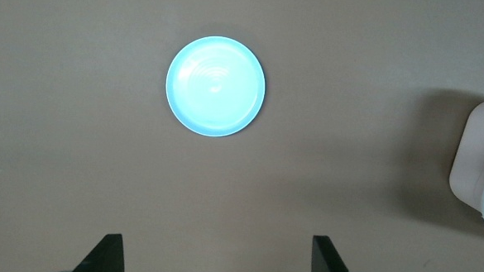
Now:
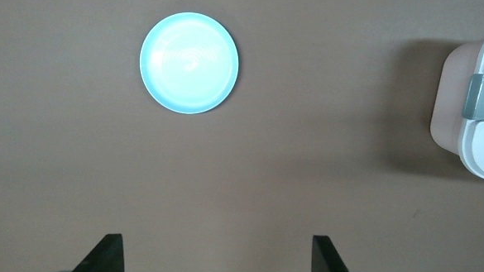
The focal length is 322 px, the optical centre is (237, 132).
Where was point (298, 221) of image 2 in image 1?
[305, 257]
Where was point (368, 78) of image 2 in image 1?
[391, 121]
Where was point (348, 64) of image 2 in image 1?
[373, 105]
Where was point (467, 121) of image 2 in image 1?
out of view
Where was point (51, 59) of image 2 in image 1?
[79, 65]
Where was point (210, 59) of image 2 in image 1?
[236, 84]
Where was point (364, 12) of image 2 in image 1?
[394, 56]
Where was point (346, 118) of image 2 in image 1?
[365, 158]
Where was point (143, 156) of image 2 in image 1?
[156, 172]
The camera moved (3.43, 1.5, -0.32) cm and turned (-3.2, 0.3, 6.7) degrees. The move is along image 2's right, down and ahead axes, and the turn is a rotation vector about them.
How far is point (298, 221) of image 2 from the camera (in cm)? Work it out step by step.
Same point in image 1: (305, 257)
Lens distortion: small
With the camera's turn undone = (305, 257) rotated by (3.2, -0.3, -6.7) degrees = (315, 228)
Parallax in x = 315 - 298 = 17 px
Pixels from centre = 315 - 237 = 78 px
Depth = (focal length × move right - pixels from centre × move ahead) / parallax = (322 × 3.43 - 78 × (-0.32)) / 17 = (1104.46 - (-24.96)) / 17 = 1129.42 / 17 = 66.4 cm
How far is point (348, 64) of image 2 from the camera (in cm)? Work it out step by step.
Same point in image 1: (373, 105)
Lens distortion: small
With the camera's turn undone = (373, 105) rotated by (3.2, -0.3, -6.7) degrees = (367, 71)
Parallax in x = 367 - 348 = 19 px
Pixels from centre = 367 - 237 = 130 px
Depth = (focal length × move right - pixels from centre × move ahead) / parallax = (322 × 3.43 - 130 × (-0.32)) / 19 = (1104.46 - (-41.6)) / 19 = 1146.06 / 19 = 60.3 cm
